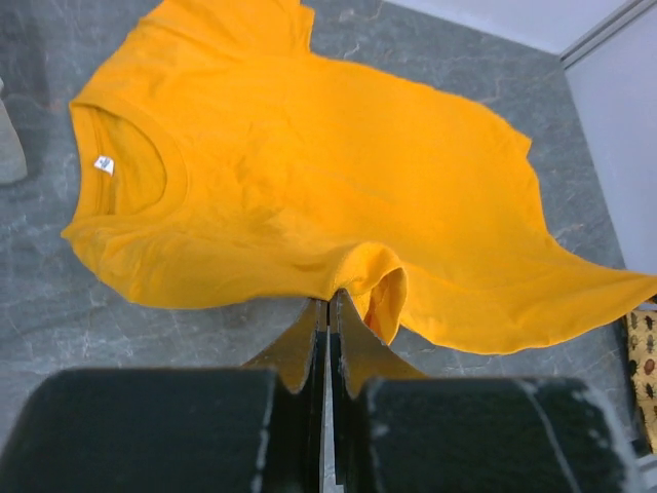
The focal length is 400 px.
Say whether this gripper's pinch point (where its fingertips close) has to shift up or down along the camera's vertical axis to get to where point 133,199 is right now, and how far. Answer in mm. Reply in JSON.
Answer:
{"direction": "up", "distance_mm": 64}

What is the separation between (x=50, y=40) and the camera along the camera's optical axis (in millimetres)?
400

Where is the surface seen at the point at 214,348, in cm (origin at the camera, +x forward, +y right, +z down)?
(38.2, -11.4, 9.5)

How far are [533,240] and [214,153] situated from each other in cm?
44.9

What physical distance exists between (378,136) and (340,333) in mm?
469

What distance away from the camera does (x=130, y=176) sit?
15.05 inches

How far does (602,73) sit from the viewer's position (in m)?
0.773

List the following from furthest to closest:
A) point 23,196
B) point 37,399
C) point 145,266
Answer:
point 23,196 → point 145,266 → point 37,399

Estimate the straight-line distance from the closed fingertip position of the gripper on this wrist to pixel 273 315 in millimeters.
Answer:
277

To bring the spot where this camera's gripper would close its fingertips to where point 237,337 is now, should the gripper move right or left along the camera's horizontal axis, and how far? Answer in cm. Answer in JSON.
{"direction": "left", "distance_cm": 9.3}

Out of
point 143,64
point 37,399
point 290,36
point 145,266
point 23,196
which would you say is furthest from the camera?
point 290,36

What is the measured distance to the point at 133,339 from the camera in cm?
35.6

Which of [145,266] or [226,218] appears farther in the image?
[226,218]

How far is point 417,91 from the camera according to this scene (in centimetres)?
58.3

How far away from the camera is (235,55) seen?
47.7 centimetres

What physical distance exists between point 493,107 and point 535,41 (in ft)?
0.765

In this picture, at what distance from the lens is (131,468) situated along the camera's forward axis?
0.095 feet

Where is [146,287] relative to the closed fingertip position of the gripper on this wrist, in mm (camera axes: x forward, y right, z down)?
(161, -144, 12)

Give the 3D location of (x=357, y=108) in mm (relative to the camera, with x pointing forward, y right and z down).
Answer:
(533, 31, -186)

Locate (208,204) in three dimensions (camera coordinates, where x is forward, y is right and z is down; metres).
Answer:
(0.405, -0.126, -0.044)

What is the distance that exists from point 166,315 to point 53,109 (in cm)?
22.7

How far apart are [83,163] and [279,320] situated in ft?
0.781

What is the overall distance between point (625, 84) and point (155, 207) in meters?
0.835

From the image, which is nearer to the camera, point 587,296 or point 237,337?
point 237,337

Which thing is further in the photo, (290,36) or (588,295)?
(290,36)

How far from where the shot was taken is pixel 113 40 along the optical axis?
16.80 inches

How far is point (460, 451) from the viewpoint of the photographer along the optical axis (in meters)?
0.030
